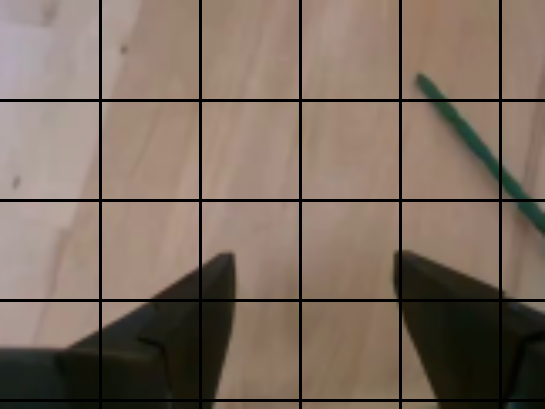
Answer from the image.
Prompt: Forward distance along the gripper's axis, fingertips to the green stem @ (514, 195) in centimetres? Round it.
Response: 4 centimeters

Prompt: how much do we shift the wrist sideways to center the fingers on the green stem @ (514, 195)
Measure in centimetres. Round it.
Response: Right by 8 centimeters

